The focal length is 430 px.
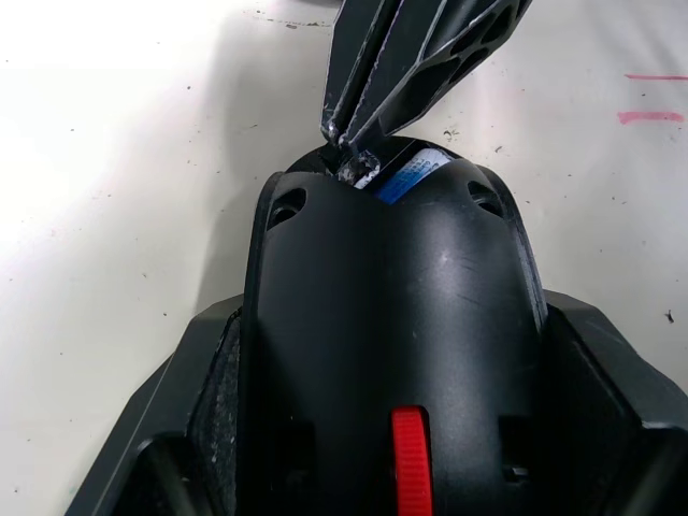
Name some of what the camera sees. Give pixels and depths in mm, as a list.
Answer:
- battery (409, 175): 88 mm

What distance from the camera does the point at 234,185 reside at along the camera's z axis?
12.3 cm

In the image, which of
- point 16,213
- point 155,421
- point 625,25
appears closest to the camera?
point 155,421

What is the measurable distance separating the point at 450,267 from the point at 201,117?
0.10 m

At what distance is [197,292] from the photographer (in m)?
0.11

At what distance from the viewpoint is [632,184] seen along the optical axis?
12.3 cm

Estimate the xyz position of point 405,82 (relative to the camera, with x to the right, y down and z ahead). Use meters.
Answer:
(0.012, -0.035, 0.083)

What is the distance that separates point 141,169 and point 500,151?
11.0cm

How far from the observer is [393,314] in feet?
0.25

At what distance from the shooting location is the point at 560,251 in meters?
0.11

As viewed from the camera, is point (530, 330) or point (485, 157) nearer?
point (530, 330)

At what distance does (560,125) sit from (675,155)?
0.115 feet

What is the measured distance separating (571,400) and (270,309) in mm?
54

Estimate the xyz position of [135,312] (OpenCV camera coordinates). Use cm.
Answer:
(-5.1, 1.3, 10.5)

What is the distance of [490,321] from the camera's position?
75mm

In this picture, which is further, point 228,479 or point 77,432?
point 77,432

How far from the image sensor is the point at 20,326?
0.338 feet

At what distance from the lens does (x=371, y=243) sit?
8.2cm
